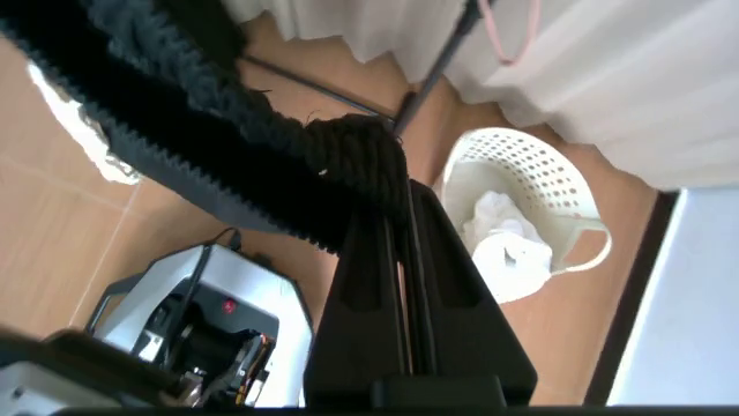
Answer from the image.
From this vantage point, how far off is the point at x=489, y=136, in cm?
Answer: roughly 102.9 centimeters
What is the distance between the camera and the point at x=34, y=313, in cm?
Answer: roughly 116.7 centimeters
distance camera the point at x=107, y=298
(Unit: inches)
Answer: roughly 38.4 inches
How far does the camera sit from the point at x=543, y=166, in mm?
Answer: roughly 1110 millimeters
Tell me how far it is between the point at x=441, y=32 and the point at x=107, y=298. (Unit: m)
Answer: roughly 1.099 meters
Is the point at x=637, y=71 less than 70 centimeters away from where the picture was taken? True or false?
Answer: false
